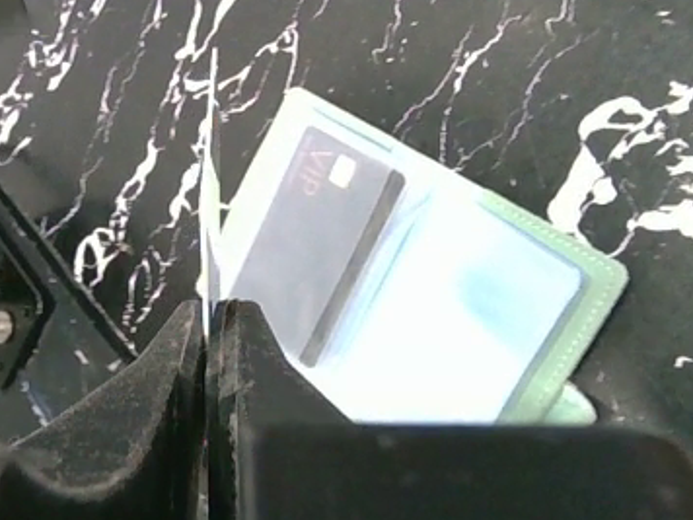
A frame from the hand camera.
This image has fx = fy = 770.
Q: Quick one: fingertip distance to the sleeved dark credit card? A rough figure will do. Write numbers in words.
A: One hundred sixty-three millimetres.
